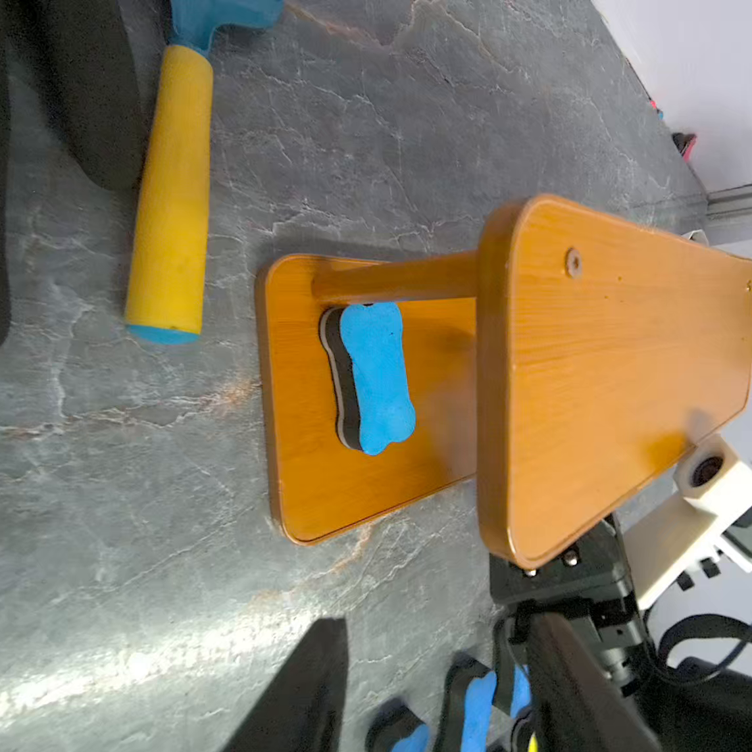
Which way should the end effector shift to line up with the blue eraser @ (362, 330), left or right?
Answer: left
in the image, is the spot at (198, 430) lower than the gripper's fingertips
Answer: no
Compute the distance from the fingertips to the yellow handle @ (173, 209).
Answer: 16.0cm
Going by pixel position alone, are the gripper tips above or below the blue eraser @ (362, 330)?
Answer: below
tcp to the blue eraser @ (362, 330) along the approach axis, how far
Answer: 14.2cm
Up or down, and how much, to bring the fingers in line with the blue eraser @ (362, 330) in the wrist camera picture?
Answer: up by 1.5cm
